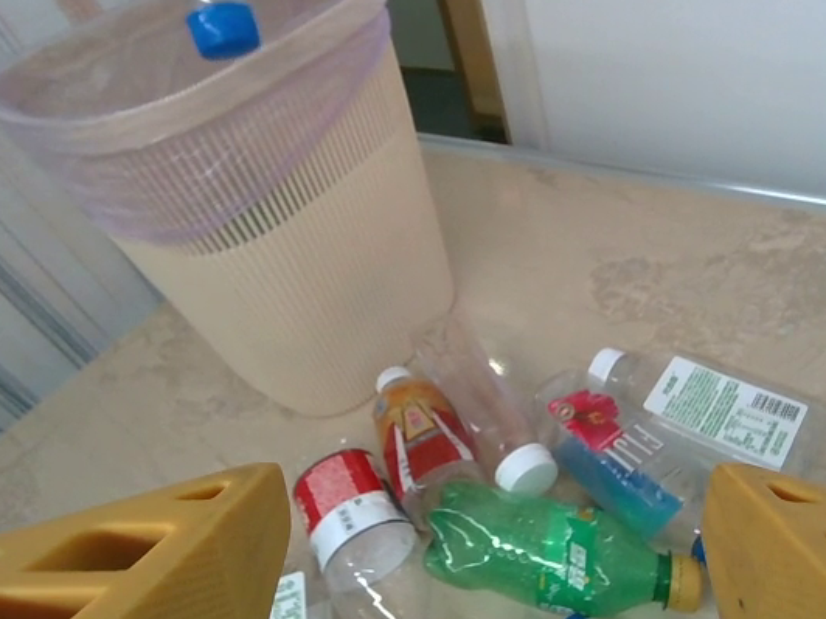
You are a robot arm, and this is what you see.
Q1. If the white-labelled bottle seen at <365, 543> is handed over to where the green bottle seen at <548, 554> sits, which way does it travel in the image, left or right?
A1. right

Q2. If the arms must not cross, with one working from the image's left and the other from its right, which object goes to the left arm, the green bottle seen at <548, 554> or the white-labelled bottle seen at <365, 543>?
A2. the white-labelled bottle

